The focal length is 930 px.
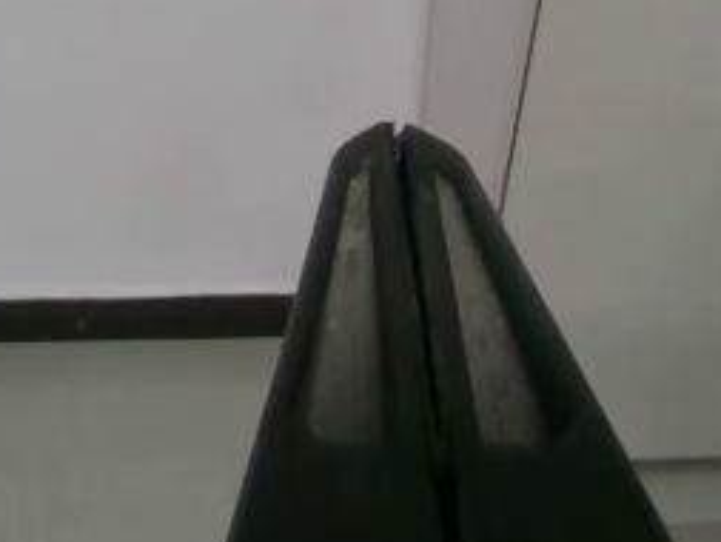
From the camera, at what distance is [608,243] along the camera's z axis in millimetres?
658

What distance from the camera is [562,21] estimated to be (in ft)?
1.680

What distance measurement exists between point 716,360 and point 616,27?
0.373 meters

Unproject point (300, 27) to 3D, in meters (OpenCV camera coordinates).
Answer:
(-0.055, -0.222, 0.838)

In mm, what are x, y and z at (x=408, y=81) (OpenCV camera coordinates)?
(45, -182, 893)

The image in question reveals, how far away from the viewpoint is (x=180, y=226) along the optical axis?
1.014m

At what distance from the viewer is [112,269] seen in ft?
3.462

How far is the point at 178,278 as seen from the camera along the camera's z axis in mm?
1071

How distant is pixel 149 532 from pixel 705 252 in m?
0.617

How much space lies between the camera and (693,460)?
1022mm

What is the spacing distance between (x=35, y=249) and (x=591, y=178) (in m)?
0.656

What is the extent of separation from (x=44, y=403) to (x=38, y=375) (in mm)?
40

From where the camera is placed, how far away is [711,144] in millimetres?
600

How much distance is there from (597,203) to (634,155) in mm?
43

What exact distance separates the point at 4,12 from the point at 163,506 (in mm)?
523

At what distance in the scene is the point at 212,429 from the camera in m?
1.061

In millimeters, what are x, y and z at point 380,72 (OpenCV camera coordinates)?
(18, -189, 884)

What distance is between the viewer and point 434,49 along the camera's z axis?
822 mm
